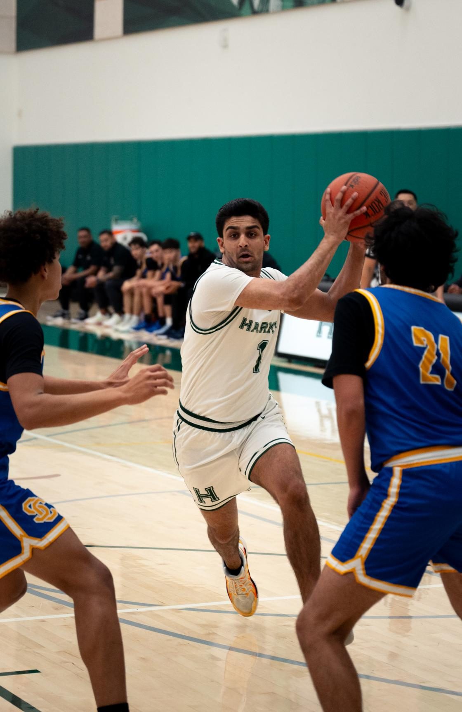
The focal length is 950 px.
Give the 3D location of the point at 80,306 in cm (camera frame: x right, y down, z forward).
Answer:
(-282, -92, 1770)

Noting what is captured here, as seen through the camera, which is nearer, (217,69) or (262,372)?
(262,372)

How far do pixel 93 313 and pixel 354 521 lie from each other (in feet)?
53.8

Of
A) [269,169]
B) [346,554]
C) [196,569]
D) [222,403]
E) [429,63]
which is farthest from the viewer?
[269,169]

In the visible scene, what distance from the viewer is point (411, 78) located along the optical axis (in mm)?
13094

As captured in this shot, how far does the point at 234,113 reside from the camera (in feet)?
53.4

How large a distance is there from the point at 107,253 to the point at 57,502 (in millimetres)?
11252

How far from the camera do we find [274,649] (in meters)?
3.91

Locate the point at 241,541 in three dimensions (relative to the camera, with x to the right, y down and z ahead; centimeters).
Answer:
(5, 89, 451)

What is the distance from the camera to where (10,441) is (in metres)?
2.92

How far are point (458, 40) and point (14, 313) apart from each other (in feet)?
36.2

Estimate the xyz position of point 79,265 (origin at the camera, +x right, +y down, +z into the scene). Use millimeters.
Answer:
(-2857, -1698, 17812)

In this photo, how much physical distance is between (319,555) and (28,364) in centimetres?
160

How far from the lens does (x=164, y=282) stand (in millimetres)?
14875

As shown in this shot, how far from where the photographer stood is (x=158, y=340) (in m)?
14.5

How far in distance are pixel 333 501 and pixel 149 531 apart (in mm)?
1332

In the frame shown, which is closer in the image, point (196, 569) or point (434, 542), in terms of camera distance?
point (434, 542)

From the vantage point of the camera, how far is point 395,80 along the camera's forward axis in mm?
13328

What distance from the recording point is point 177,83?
1742 centimetres

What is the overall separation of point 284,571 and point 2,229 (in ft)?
8.81

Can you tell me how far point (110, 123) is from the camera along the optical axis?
19.2 meters

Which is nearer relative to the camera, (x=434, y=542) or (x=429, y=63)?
(x=434, y=542)

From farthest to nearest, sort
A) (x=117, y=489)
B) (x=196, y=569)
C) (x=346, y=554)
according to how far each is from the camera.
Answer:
(x=117, y=489) → (x=196, y=569) → (x=346, y=554)
